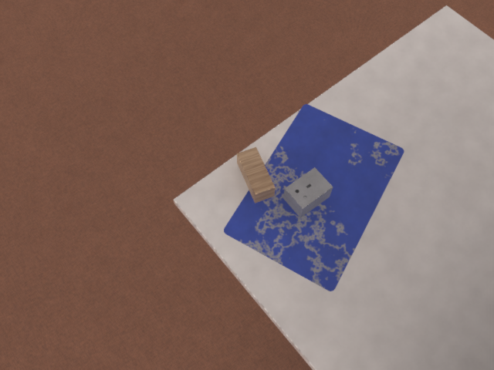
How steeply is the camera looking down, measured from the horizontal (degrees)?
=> 64°
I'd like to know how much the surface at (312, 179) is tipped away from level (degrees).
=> 0°
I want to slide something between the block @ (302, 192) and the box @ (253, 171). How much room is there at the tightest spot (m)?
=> 0.02 meters
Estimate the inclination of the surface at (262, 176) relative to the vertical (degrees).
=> 90°
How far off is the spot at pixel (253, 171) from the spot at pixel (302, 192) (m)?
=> 0.12 meters
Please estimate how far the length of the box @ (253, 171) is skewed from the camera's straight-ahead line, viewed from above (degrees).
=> 22°
